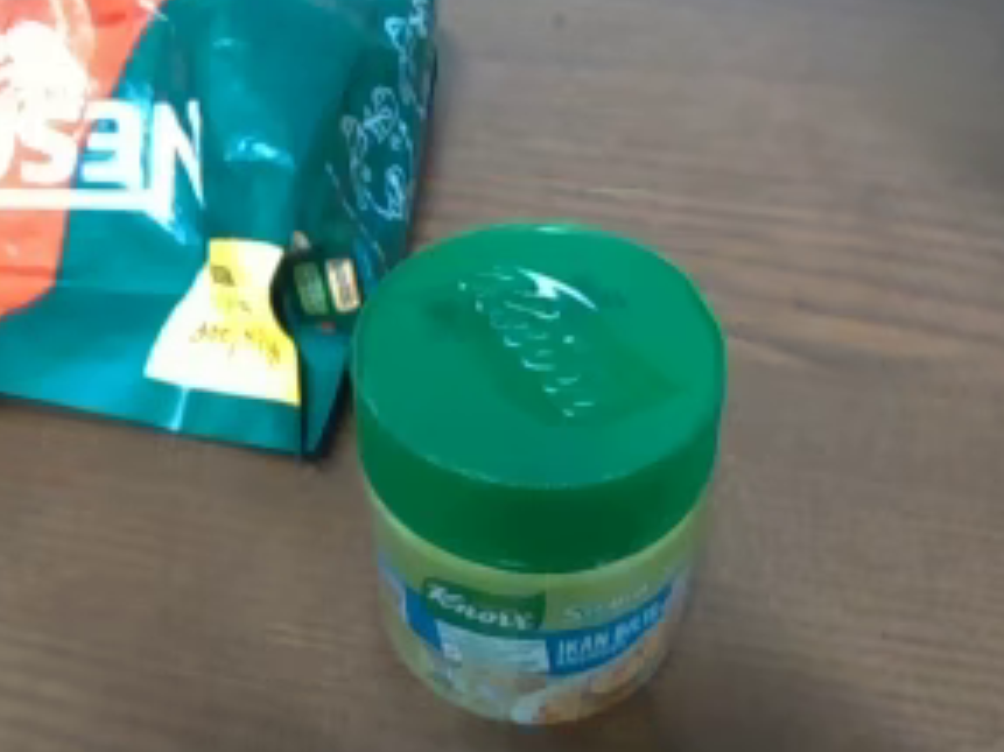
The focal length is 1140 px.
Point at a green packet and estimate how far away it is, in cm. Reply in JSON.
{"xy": [26, 176], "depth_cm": 29.1}
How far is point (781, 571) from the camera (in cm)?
26.2
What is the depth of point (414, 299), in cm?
20.7
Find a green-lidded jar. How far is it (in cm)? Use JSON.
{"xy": [540, 337], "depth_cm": 20.0}
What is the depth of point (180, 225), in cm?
28.9
